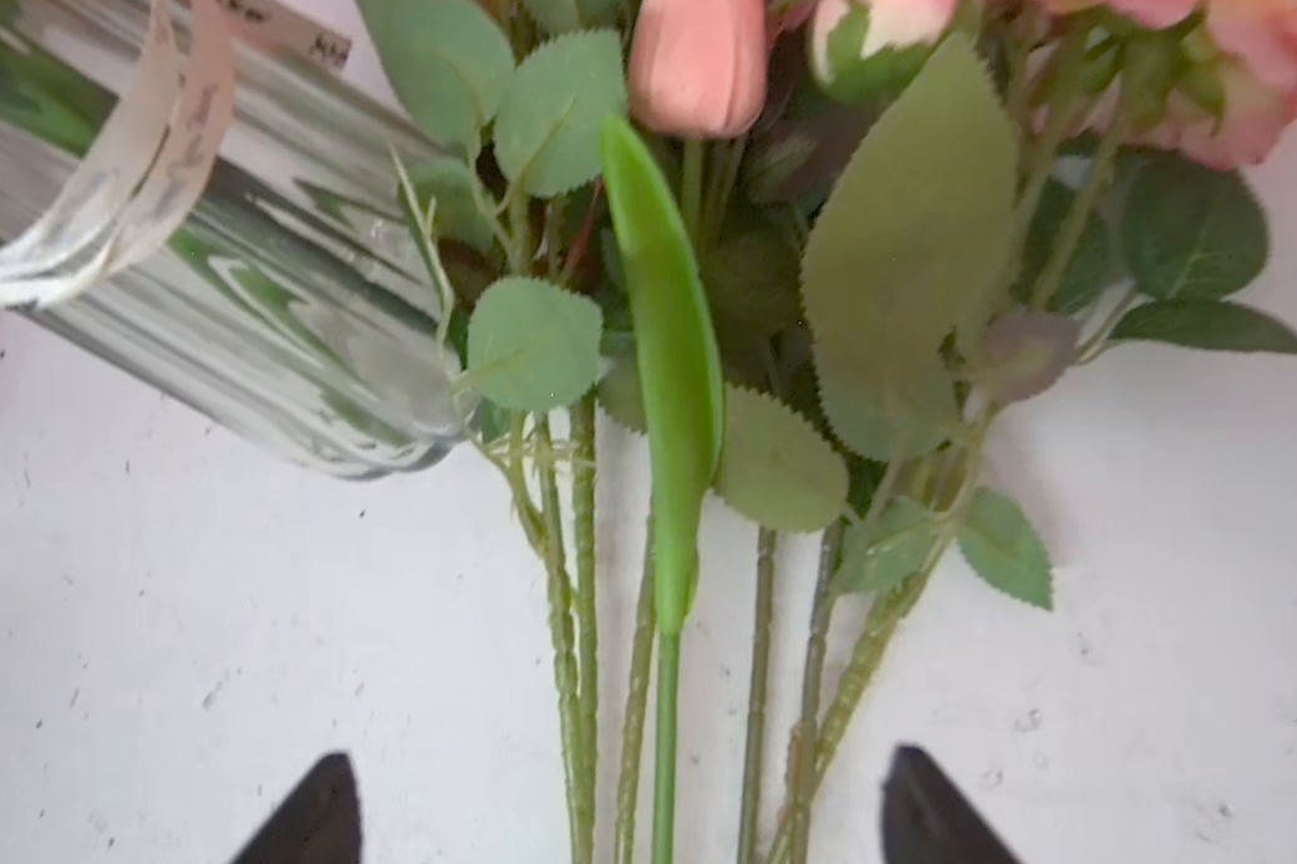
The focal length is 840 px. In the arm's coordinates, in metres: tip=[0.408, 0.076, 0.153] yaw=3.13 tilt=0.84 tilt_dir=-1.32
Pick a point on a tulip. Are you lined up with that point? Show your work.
Tulip: at (697, 67)
Going straight down, the gripper lands at: (780, 706)
Error right in the image ≈ -0.003 m
Error up in the image ≈ 0.134 m
Image right, in the arm's axes = (cos(yaw), sin(yaw)) = (cos(3.13), sin(3.13)) = (-1.000, 0.012)
Image up, in the arm's axes = (-sin(yaw), cos(yaw)) = (-0.012, -1.000)
Move = error right · image right + error up · image up = -0.003 · (-1.000, 0.012) + 0.134 · (-0.012, -1.000) = (0.001, -0.134) m
Target = tip + move = (0.408, 0.076) + (0.001, -0.134) = (0.409, -0.058) m
Length of the move = √(0.001² + (-0.134)²) = 0.134 m
Lined up (within 0.02 m)? 0.134 ≥ 0.02, so no
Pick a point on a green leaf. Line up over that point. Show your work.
Green leaf: at (448, 57)
Going straight down, the gripper lands at: (780, 706)
Error right in the image ≈ -0.066 m
Error up in the image ≈ 0.144 m
Image right, in the arm's axes = (cos(yaw), sin(yaw)) = (cos(3.13), sin(3.13)) = (-1.000, 0.012)
Image up, in the arm's axes = (-sin(yaw), cos(yaw)) = (-0.012, -1.000)
Move = error right · image right + error up · image up = -0.066 · (-1.000, 0.012) + 0.144 · (-0.012, -1.000) = (0.064, -0.145) m
Target = tip + move = (0.408, 0.076) + (0.064, -0.145) = (0.472, -0.069) m
Length of the move = √(0.064² + (-0.145)²) = 0.158 m
Lined up before moving (within 0.02 m)? 0.158 ≥ 0.02, so no
